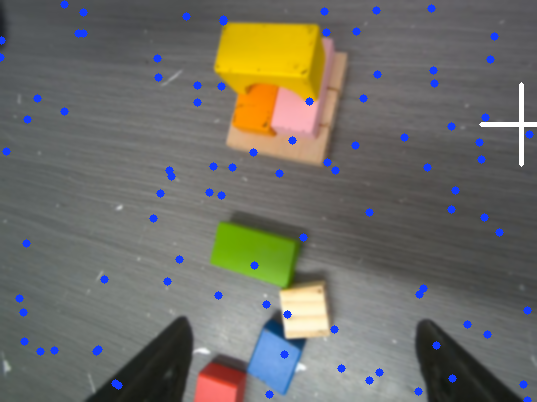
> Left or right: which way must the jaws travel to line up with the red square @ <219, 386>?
left
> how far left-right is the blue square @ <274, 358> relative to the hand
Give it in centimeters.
left 1.7
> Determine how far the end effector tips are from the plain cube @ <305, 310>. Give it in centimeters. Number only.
7.1
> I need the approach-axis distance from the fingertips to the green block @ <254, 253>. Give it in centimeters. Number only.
7.4
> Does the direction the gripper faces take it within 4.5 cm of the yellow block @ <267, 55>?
No.
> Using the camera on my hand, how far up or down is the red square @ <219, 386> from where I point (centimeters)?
down 10.1
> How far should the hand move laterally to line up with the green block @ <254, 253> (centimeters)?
left 3.2
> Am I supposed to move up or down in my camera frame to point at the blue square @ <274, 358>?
down
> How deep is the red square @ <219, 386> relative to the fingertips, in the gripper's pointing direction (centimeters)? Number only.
3.3
